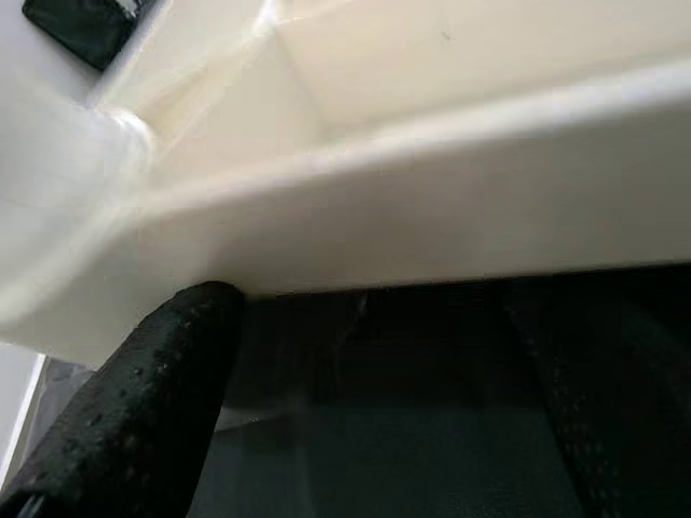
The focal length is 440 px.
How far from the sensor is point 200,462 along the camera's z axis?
0.068 m

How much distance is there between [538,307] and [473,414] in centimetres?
2.7

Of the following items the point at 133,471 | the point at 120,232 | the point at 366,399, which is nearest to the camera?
the point at 133,471

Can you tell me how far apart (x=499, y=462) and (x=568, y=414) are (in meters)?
0.019

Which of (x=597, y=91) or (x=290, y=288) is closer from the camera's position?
(x=597, y=91)

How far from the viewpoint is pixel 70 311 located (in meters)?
0.092

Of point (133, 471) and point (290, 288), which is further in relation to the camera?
point (290, 288)

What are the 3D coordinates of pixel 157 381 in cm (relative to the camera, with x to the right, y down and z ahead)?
(-2.7, 1.7, 6.1)

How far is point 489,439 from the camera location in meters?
0.085

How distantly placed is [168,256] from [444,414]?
0.064 m

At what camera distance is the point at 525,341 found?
81mm

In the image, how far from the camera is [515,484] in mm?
79

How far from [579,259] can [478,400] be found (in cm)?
3.6

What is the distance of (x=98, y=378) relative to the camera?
0.062 metres

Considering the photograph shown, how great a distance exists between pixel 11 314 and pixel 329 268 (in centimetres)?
7.1

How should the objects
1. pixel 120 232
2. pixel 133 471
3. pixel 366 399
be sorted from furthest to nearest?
pixel 366 399 → pixel 120 232 → pixel 133 471

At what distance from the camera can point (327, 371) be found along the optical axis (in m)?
0.112

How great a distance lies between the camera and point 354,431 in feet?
0.330

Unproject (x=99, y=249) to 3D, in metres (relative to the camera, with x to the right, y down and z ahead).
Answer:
(-0.047, -0.002, 0.080)

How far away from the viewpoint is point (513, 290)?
84 millimetres

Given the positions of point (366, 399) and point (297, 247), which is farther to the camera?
point (366, 399)

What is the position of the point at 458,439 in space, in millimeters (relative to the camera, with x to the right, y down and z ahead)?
(21, 36, 88)
